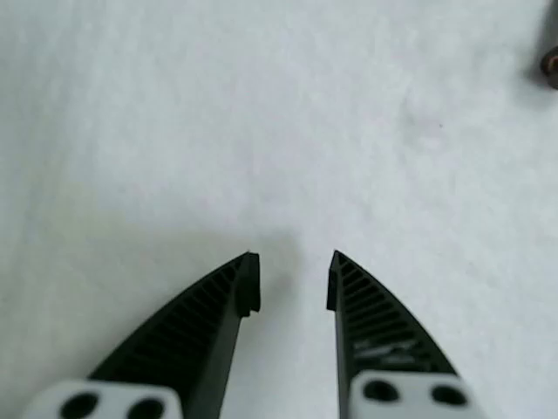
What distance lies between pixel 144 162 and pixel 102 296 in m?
0.05

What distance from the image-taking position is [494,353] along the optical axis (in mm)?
142

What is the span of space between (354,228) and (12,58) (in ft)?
0.47

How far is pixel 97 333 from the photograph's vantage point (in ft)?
0.46

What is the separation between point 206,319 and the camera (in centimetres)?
10.1

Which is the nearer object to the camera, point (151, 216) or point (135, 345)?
point (135, 345)

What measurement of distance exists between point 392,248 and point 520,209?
51mm

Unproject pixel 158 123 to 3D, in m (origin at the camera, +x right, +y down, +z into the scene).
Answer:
(-0.046, -0.032, 0.148)

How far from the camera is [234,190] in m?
0.15

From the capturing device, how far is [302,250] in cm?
14.5

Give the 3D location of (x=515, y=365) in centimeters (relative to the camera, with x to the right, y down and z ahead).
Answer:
(8.5, 5.6, 14.2)

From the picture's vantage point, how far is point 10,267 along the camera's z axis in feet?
0.46

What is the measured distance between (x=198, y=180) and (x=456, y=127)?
3.95 inches

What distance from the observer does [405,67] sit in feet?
0.50

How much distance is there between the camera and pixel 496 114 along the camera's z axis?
15.2 cm

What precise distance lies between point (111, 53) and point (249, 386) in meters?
0.13

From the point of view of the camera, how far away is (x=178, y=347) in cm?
9.0

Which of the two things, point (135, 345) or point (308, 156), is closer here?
point (135, 345)

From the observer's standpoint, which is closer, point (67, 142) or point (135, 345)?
point (135, 345)

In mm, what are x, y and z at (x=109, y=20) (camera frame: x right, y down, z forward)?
(-65, -72, 151)
